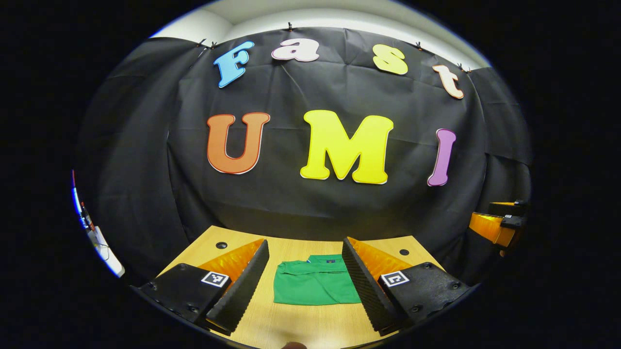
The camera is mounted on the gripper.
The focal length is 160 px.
Which is the closer of the two, the spot at pixel (209, 216) or the spot at pixel (304, 111)?
The spot at pixel (304, 111)
Can you tell how far the spot at pixel (257, 232) is from the camera?
64 centimeters
What's the distance from my viewpoint to the spot at pixel (399, 115)?
49 centimeters
